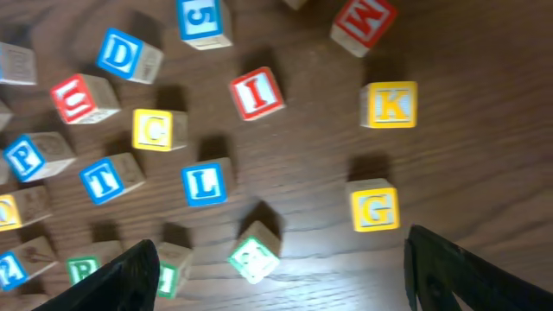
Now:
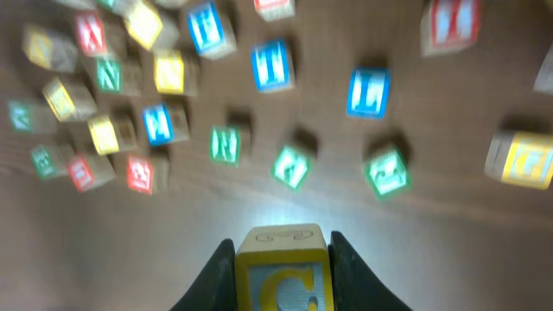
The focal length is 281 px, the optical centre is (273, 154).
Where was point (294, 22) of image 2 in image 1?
[123, 119]
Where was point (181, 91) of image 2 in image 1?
[17, 223]
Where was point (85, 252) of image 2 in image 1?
out of view
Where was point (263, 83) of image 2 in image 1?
[98, 195]
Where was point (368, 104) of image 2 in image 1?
[207, 189]
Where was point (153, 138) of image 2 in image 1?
[6, 283]
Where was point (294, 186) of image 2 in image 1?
[167, 291]
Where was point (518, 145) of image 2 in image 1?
[358, 193]
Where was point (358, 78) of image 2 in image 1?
[188, 167]
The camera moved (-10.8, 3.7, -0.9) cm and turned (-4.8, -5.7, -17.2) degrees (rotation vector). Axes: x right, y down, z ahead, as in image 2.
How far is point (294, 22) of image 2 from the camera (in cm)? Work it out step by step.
In image 1: (123, 119)
Lens distortion: small
Without the rotation = (123, 119) rotated by (4.8, 5.7, 17.2) degrees = (174, 59)
Parallax in x = 174 - 294 = -120 px
Pixels from centre = 174 - 273 = -99 px
Depth = (focal length × move right - pixels from centre × move ahead) / parallax = (281 × (-10.8) - (-99) × (-0.9)) / (-120) = (-3034.8 - 89.1) / (-120) = -3123.9 / (-120) = 26.0 cm
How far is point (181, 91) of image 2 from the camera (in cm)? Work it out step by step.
In image 1: (17, 223)
Lens distortion: small
Without the rotation = (17, 223) rotated by (4.8, 5.7, 17.2) degrees = (60, 127)
Parallax in x = 60 - 181 = -121 px
Pixels from centre = 60 - 273 = -213 px
Depth = (focal length × move right - pixels from centre × move ahead) / parallax = (281 × (-10.8) - (-213) × (-0.9)) / (-121) = (-3034.8 - 191.7) / (-121) = -3226.5 / (-121) = 26.7 cm
